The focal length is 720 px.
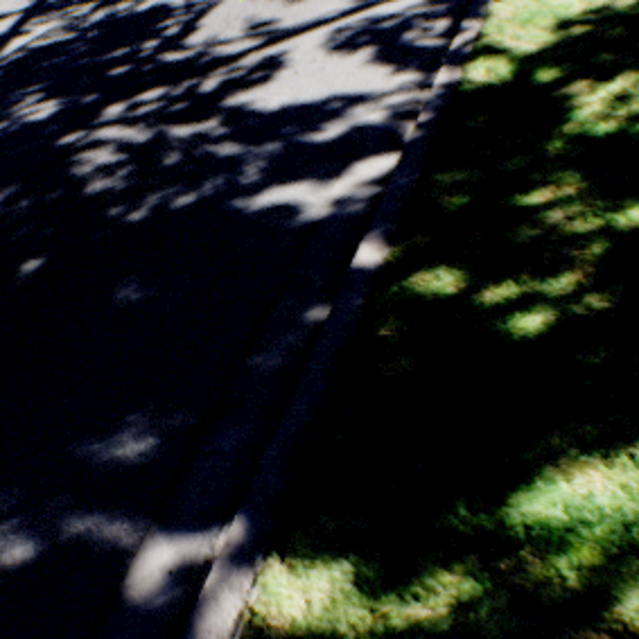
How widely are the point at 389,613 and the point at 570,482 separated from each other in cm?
81

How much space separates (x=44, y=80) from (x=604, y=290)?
18.0 ft

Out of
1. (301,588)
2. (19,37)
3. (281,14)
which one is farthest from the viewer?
(19,37)

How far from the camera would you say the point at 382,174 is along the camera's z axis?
4.67 m

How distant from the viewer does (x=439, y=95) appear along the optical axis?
5146mm

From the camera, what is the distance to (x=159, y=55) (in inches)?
267

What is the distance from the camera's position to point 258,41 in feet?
22.0

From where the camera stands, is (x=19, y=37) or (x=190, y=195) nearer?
(x=190, y=195)

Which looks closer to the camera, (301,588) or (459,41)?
(301,588)

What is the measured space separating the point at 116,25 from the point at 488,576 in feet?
23.4

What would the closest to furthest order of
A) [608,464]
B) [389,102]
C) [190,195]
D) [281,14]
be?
[608,464] < [190,195] < [389,102] < [281,14]

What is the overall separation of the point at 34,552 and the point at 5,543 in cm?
15

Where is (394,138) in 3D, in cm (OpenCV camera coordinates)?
(44, -119, 501)

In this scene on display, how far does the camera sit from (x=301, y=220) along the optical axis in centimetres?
436

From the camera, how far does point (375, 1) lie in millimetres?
7136

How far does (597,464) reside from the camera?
2735 mm

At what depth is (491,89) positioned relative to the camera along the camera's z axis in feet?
16.8

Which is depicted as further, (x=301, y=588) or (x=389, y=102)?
(x=389, y=102)

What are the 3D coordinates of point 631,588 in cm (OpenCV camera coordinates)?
(92, 83, 237)

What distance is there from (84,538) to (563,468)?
1.81m

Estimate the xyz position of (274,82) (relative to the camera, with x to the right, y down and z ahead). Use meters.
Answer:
(-0.42, -1.92, 5.96)

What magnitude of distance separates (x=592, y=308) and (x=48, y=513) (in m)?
2.48

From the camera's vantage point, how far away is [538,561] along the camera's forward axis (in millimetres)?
2453
